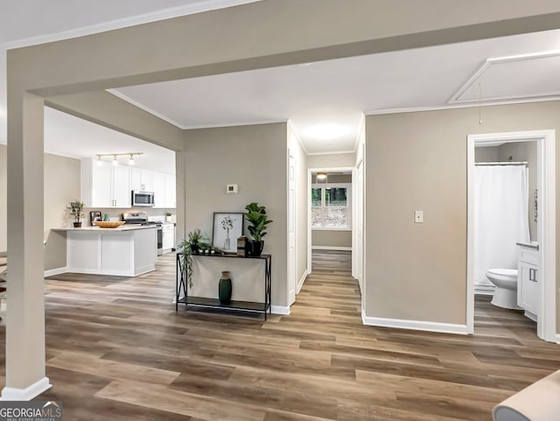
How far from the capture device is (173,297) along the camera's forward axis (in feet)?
13.7

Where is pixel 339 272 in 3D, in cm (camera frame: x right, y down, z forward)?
(130, 134, 578)

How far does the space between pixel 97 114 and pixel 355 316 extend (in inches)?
144

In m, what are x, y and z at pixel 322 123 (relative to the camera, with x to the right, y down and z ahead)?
(0.59, -1.20, 3.68)

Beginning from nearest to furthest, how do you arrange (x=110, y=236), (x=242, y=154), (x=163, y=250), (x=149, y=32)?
(x=149, y=32)
(x=242, y=154)
(x=110, y=236)
(x=163, y=250)

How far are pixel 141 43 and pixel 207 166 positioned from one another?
2.20 meters

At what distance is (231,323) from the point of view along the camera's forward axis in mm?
3210

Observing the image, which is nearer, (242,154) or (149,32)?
(149,32)

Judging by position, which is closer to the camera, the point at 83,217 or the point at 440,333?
the point at 440,333

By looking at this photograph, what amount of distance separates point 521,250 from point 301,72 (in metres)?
3.55

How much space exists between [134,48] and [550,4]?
2.11 meters

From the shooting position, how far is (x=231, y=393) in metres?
1.99

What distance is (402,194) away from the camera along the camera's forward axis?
311 cm

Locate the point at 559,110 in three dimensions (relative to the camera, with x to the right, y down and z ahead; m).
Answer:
(2.89, -1.03, 2.75)

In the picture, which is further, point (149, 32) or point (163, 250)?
point (163, 250)

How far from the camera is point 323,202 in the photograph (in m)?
8.89

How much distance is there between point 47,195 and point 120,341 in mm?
4350

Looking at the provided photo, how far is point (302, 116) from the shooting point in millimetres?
3398

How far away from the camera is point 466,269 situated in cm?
295

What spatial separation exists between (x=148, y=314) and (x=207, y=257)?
1.02m

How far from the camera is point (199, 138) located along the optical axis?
3.82 m

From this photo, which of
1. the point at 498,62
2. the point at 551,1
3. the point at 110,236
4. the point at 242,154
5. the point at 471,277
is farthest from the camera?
the point at 110,236

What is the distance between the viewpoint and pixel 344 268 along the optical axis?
244 inches
